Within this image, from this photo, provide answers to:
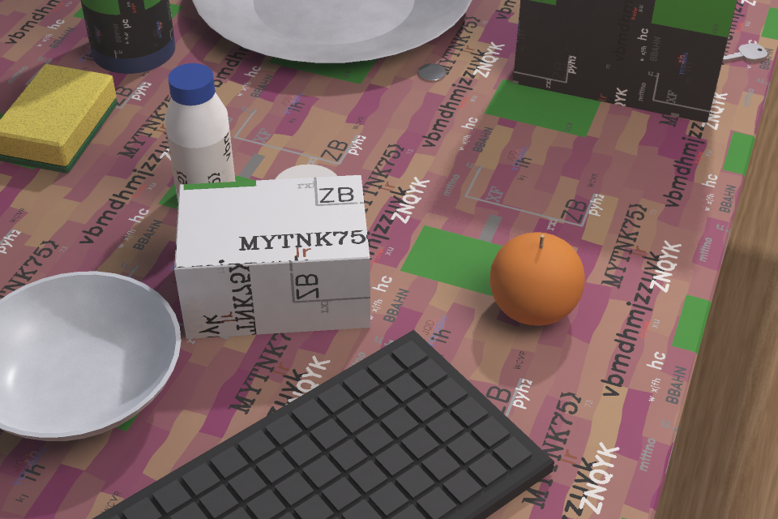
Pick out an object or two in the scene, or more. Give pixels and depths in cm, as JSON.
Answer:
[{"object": "sponge", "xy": [56, 117], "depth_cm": 89.4}, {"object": "key", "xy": [748, 53], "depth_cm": 99.9}]

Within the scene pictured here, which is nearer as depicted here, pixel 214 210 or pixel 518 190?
pixel 214 210

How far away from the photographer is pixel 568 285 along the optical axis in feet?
2.466

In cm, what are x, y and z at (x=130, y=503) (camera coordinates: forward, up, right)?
(67.1, -13.6, -14.5)

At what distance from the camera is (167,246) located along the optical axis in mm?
838

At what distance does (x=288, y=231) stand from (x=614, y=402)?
229 millimetres

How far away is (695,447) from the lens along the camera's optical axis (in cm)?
186.6

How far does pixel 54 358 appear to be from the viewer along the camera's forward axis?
75.9cm

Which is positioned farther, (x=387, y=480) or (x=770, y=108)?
(x=770, y=108)

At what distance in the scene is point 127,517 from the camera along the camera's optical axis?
660 mm

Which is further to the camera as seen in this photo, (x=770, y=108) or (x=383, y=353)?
(x=770, y=108)

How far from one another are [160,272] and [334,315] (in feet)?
0.435

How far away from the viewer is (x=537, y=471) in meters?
0.689

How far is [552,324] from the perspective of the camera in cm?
78.6

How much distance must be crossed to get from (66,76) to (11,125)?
0.220 ft

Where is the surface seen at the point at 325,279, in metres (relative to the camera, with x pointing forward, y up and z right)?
(0.748, -0.012, -0.040)

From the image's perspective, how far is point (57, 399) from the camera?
0.736 meters

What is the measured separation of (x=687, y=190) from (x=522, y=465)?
0.293 m
